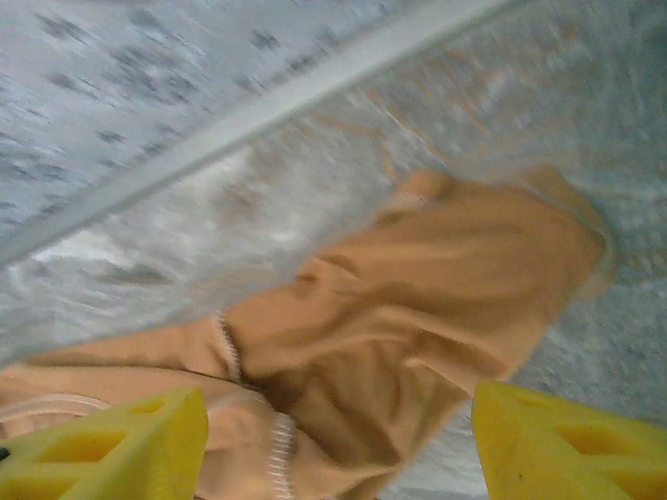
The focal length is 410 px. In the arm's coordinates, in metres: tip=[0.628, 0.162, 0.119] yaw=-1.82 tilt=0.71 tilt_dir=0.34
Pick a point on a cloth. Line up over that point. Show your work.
Cloth: at (329, 375)
Where the gripper would land: (420, 360)
Gap right in the picture ~ -0.040 m
Gap up in the picture ~ -0.007 m
Picture right, in the arm's axes = (cos(yaw), sin(yaw)) = (cos(-1.82), sin(-1.82)) = (-0.247, -0.969)
Picture up, in the arm's axes = (-sin(yaw), cos(yaw)) = (0.969, -0.247)
Move = gap right * picture right + gap up * picture up = -0.040 * (-0.247, -0.969) + (-0.007) * (0.969, -0.247) = (0.003, 0.040) m
Target = tip + move = (0.628, 0.162) + (0.003, 0.040) = (0.631, 0.202) m
Length of the move = sqrt(0.003**2 + 0.040**2) = 0.040 m
Lined up before moving (within 0.02 m)? 0.040 >= 0.02, so no
